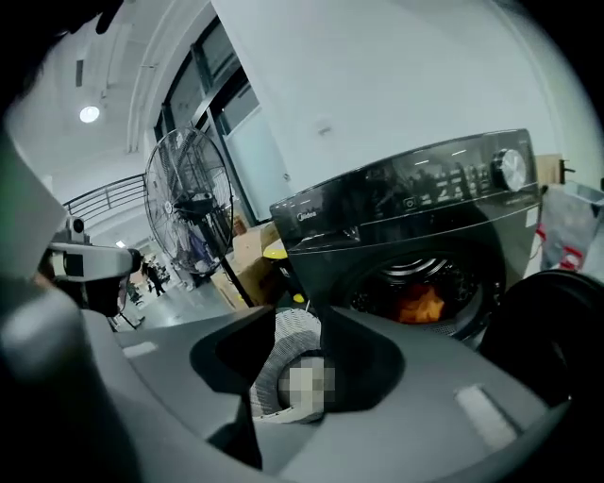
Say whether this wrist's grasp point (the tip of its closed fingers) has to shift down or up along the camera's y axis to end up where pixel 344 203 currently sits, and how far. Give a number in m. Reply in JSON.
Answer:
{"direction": "up", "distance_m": 0.114}

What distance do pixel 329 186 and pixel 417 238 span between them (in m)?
0.173

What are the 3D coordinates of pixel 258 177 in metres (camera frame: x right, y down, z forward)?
(-0.491, -0.726, 1.608)

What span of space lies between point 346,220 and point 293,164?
929 millimetres

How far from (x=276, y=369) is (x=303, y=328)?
0.904ft

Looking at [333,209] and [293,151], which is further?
[293,151]

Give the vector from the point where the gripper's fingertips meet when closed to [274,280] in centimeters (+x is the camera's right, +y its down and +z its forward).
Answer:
(-22.9, 34.8, 120.6)

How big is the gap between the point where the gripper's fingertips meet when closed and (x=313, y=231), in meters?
0.207

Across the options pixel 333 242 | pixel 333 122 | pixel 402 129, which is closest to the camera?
pixel 333 242

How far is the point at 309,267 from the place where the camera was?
35.2 cm

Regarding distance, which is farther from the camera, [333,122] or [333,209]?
[333,122]

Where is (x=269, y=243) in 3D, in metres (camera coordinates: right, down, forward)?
(-0.285, 0.053, 1.358)

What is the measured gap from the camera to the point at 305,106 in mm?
774

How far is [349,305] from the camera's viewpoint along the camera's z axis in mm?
357

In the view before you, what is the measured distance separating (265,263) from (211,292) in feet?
5.440

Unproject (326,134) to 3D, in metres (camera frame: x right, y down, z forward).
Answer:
(0.177, -0.683, 0.812)

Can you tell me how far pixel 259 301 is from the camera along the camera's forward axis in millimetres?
1144

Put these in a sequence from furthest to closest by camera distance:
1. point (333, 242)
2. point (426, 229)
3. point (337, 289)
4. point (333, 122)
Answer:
point (333, 122) > point (337, 289) > point (333, 242) > point (426, 229)

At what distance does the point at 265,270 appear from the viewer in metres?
1.255

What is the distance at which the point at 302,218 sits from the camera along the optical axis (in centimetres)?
30.1

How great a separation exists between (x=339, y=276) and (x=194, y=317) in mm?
2313

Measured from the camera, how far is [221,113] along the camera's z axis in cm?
148.9

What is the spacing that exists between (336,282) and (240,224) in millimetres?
1437

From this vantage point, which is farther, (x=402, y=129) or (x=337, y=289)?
(x=402, y=129)

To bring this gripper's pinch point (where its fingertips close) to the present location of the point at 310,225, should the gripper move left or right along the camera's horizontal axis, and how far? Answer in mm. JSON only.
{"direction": "right", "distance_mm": 30}

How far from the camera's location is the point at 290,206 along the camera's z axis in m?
0.307

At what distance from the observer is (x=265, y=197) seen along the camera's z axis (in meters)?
1.686
